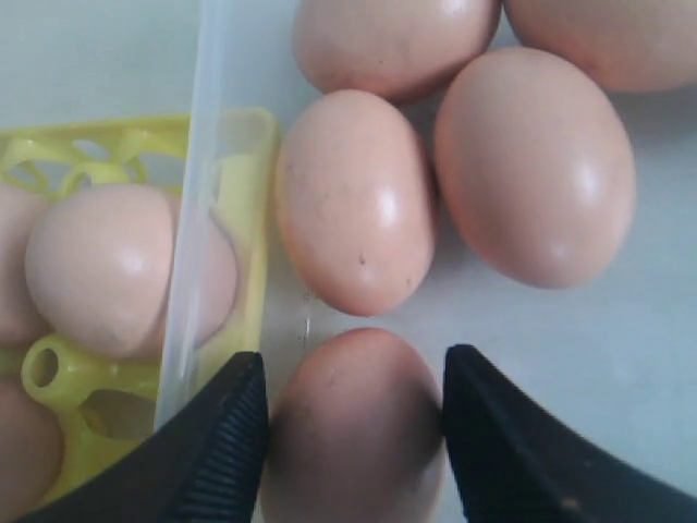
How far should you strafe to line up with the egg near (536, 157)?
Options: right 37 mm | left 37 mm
right 37 mm

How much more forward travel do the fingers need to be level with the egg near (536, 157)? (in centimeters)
0.8 cm

